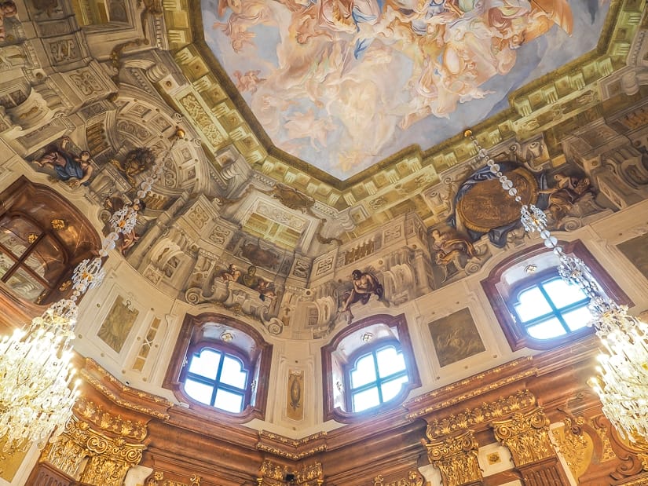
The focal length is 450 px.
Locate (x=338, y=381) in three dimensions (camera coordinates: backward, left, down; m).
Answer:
(-10.85, -0.36, 3.32)

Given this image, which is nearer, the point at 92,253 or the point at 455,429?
the point at 455,429

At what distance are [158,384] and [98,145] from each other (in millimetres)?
5595

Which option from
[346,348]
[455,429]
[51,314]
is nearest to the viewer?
[51,314]

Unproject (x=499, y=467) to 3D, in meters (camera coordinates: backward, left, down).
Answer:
(-7.29, -2.84, 3.62)

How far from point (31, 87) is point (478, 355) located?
33.8 ft

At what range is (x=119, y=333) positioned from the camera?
9422 mm

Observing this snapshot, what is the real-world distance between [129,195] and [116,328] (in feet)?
11.0

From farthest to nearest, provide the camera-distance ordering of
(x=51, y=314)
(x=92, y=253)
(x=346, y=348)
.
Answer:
(x=346, y=348), (x=92, y=253), (x=51, y=314)

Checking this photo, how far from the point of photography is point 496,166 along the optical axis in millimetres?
10469

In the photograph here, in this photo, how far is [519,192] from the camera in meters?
11.7

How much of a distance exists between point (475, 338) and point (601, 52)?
7666 mm

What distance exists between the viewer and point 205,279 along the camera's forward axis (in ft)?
38.9

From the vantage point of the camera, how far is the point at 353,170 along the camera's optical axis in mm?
13289

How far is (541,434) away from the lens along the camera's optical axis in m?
7.22

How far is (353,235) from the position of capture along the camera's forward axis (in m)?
13.6

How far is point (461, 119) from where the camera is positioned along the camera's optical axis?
12438 millimetres

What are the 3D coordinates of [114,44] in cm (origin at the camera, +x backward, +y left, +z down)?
(-993, 461, -436)

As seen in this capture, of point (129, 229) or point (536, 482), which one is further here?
point (129, 229)

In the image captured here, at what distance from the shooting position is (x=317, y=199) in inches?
530

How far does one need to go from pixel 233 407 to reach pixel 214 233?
4643 millimetres

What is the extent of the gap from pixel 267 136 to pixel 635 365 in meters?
9.94

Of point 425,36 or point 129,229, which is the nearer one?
point 129,229
